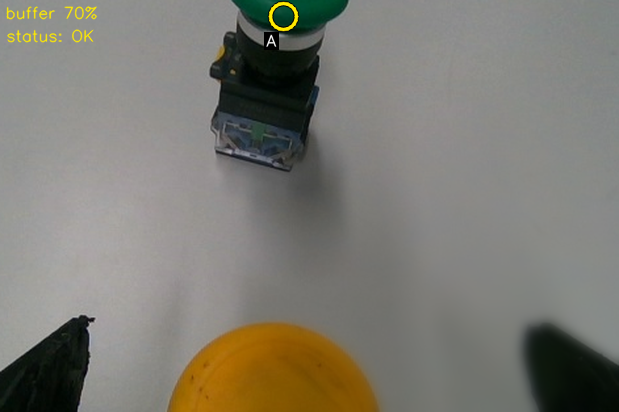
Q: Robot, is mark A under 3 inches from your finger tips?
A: No.
